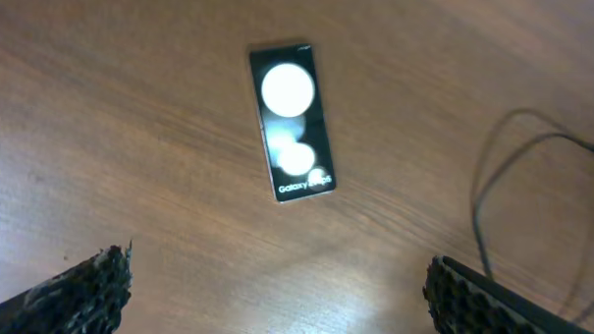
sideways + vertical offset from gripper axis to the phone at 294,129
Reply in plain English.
Go 0.010 m right and 0.052 m down.

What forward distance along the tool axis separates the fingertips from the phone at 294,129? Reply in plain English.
Close to 0.253 m.

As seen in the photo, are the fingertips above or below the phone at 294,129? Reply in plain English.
The fingertips appear below the phone at 294,129 in the photo.

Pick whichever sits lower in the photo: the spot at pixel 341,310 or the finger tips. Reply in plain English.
The spot at pixel 341,310 is lower in the photo.

